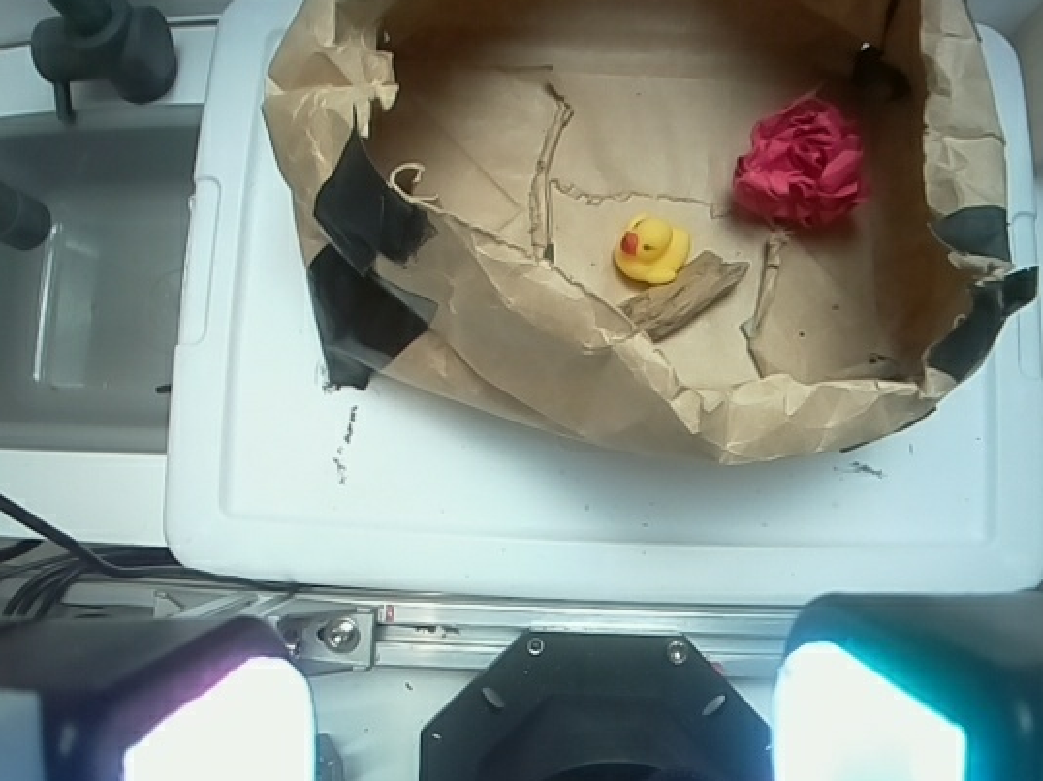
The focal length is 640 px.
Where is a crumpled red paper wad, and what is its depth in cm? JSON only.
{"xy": [801, 163], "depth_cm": 26.5}
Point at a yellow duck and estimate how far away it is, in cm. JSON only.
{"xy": [650, 249], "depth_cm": 27.8}
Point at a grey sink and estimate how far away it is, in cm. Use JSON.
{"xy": [70, 285], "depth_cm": 31.3}
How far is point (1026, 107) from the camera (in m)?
0.301
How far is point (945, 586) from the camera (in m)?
0.282
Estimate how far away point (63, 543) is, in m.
0.292
